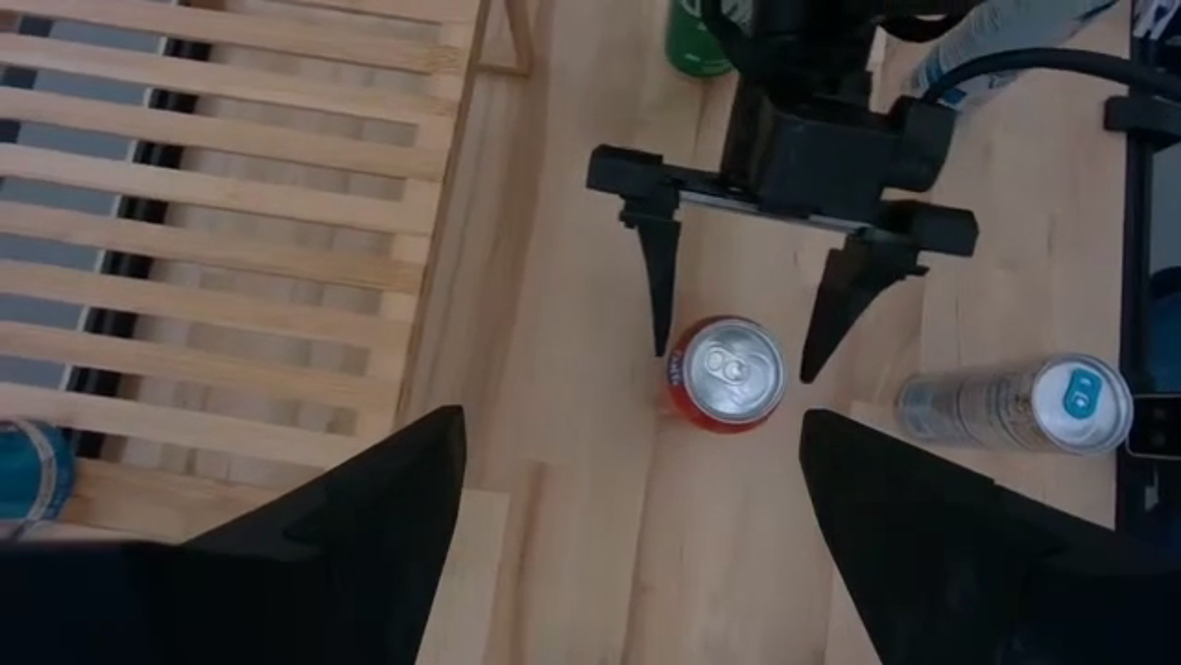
Suppose the picture is mirrored left-to-right. Is the blue-and-silver can located at [1047, 405] then to the left or right of the green can located at [694, 54]? Answer: Left.
Moving sideways, through which edge could the blue-and-silver can located at [1047, 405] leave the frame after the shorter trip: left or right? Answer: Right.
If someone viewed this photo upside down, would the red can located at [724, 370] look lower than the green can located at [694, 54] to them? Answer: No.
